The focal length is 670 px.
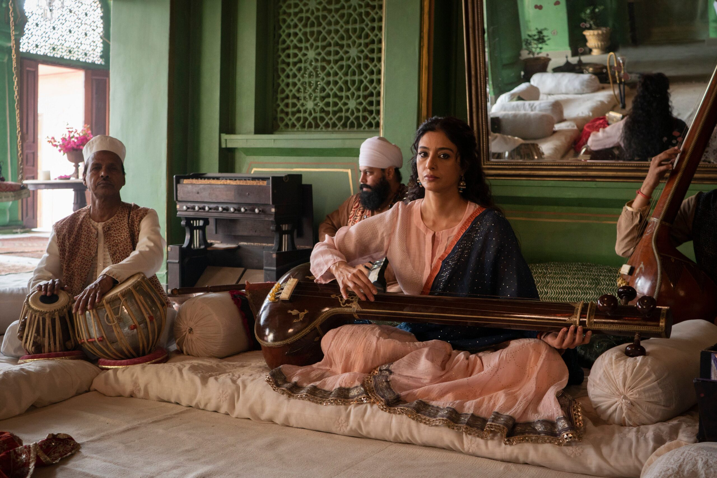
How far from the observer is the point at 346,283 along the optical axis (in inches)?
105

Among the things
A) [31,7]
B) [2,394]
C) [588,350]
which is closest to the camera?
[2,394]

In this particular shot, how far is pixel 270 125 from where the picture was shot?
572cm

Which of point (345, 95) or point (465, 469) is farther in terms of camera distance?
point (345, 95)

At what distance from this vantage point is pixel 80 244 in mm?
3455

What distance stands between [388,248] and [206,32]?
11.6ft

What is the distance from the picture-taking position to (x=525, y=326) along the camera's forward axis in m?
2.39

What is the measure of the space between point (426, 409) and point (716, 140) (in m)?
2.68

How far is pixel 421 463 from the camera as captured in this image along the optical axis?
86.8 inches

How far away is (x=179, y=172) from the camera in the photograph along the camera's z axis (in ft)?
18.9

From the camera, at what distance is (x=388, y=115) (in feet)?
16.0

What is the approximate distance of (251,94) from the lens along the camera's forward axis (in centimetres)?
559

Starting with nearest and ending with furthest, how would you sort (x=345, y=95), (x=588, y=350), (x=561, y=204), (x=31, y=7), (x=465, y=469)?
(x=465, y=469), (x=588, y=350), (x=561, y=204), (x=345, y=95), (x=31, y=7)

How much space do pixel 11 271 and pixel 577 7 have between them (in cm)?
572

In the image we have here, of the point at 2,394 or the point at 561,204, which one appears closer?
the point at 2,394

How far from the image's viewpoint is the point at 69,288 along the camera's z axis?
135 inches

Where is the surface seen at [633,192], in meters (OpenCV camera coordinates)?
(1.75, -0.30, 4.23)

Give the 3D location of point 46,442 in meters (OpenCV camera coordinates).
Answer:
(-1.05, 0.68, 2.25)

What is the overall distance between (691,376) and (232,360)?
2.02 m

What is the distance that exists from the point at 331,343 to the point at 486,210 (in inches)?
34.1

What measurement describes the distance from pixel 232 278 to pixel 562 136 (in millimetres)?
2744

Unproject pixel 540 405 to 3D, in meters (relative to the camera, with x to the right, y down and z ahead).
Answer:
(0.64, 0.59, 2.36)

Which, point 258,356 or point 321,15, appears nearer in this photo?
point 258,356
